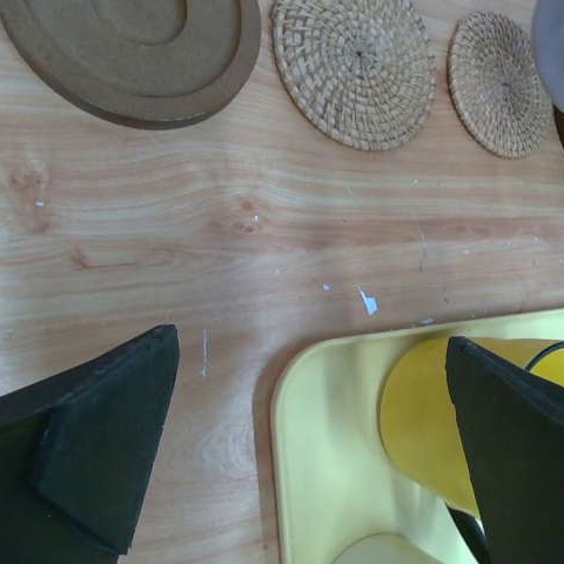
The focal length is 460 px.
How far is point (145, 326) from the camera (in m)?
0.20
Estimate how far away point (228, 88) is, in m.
0.21
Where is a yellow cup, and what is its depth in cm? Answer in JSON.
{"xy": [421, 440], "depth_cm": 21.5}
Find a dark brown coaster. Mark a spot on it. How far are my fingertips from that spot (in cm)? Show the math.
Where the fingertips would meet: at (310, 343), depth ≈ 14.9 cm
Dark brown coaster: at (149, 64), depth ≈ 19.7 cm
Forward = object depth − fingertip depth = 19.7 − 14.9 = 4.8 cm
Right of the fingertips ≈ -7.0 cm
Down from the fingertips ≈ -11.5 cm
Distance = √(forward² + right² + down²) = √(4.8² + (-7.0)² + (-11.5)²) = 14.3 cm
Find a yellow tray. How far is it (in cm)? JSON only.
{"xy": [343, 494], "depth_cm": 23.5}
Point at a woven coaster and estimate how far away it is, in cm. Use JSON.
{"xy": [356, 65], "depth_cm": 25.1}
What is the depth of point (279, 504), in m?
0.21
